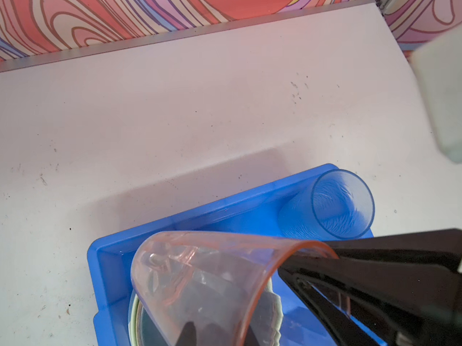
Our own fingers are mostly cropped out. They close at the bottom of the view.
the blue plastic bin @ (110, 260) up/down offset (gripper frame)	12.4cm down
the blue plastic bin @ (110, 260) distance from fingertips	27.1cm
